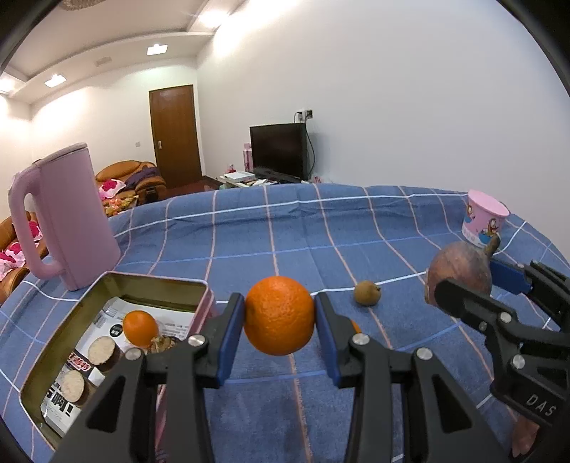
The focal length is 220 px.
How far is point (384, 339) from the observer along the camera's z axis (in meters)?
0.17

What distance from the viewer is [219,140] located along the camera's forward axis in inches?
120.08

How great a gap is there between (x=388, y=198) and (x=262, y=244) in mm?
241

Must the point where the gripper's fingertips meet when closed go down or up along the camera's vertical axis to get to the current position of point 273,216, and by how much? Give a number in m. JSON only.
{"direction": "up", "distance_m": 0.077}

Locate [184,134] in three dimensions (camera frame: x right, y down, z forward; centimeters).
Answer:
(-182.7, -209.7, 353.7)

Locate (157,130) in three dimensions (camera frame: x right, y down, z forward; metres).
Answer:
(-2.252, -2.090, 3.184)

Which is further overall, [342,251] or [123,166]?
[123,166]

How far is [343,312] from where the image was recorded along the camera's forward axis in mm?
203

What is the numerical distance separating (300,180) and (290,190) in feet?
4.24

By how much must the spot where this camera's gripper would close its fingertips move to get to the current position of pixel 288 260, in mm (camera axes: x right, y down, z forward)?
(13, -12, 156)

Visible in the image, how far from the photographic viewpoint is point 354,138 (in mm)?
1238

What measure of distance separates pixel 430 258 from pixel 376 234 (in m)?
0.10

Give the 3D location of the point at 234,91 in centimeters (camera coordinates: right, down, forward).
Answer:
(-56.4, -191.8, 223.0)

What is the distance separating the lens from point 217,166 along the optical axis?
3402mm

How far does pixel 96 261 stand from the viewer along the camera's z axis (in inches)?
10.13

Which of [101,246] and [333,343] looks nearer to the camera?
[333,343]

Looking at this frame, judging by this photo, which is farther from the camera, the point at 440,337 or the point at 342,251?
the point at 342,251

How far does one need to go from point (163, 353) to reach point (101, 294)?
19.7 centimetres

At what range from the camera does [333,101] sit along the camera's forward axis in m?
1.24

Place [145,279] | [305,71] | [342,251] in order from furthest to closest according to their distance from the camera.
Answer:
[305,71]
[342,251]
[145,279]

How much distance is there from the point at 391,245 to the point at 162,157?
14.018 ft

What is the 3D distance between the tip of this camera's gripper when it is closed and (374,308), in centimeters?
12.8

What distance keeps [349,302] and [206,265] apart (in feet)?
0.62

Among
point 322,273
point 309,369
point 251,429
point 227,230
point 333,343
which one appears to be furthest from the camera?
point 227,230

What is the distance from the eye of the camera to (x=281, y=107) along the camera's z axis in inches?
66.40

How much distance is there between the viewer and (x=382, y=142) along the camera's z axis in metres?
1.08

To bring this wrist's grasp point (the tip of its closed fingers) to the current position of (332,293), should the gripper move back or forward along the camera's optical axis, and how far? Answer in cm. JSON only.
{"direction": "forward", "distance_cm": 9.8}
